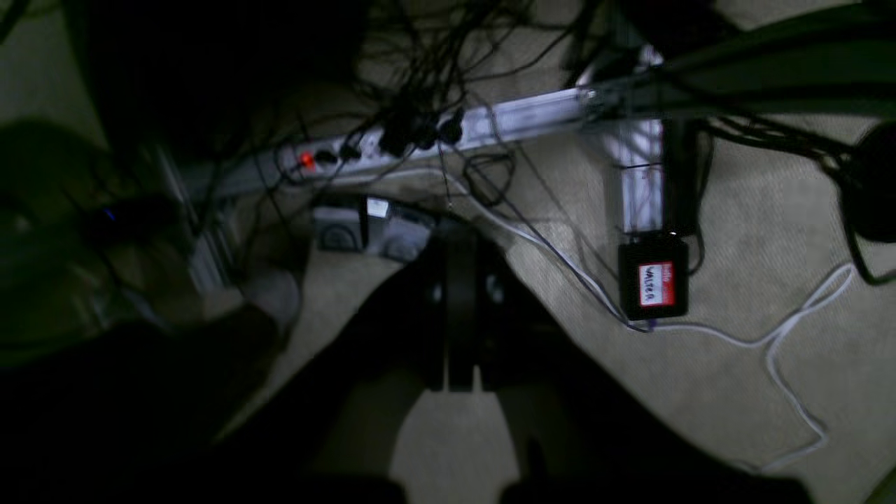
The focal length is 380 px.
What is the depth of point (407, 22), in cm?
60.4
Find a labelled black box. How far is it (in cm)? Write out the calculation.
Pixel: (655, 284)
Endpoints: (652, 237), (656, 318)
Span in pixels = sqrt((656 - 652)**2 + (318 - 237)**2) = 81 px
Physical span ~ 13.4 cm
Distance = focal length * physical span / span in pixels = 380 * 13.4 / 81 = 62.9 cm
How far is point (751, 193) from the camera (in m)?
0.673
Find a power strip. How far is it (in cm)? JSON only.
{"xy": [372, 144], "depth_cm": 58.8}
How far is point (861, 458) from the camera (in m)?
0.779
